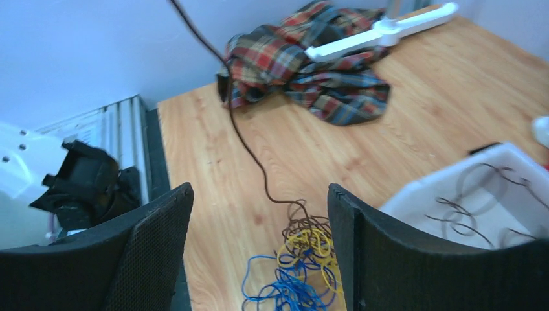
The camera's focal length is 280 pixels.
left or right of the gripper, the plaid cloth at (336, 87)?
right

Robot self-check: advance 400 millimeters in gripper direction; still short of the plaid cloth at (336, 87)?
no

